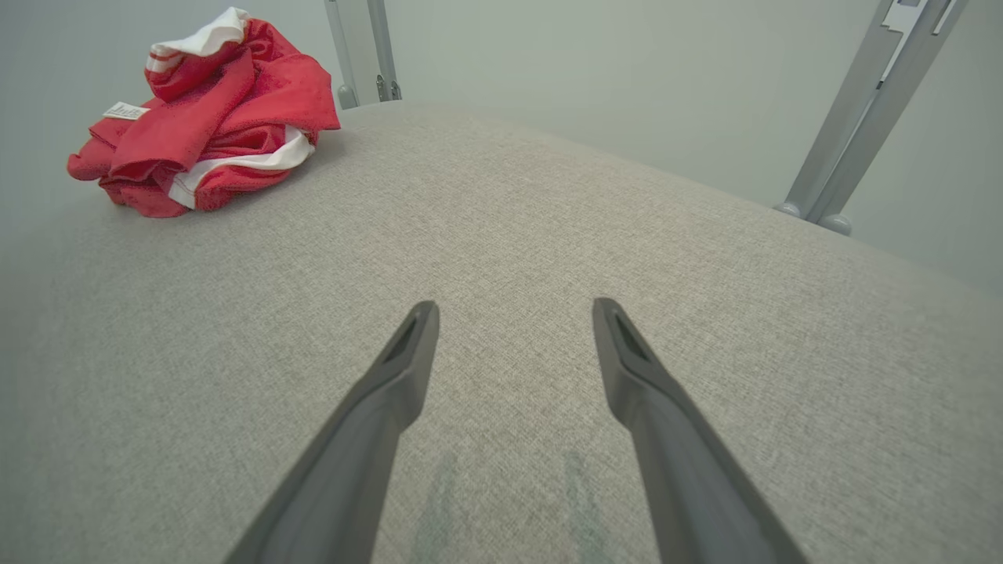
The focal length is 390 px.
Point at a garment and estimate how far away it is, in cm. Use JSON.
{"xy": [235, 120], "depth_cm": 29.5}
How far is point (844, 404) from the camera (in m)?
0.162
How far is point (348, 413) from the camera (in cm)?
7.2
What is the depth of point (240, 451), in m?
0.161
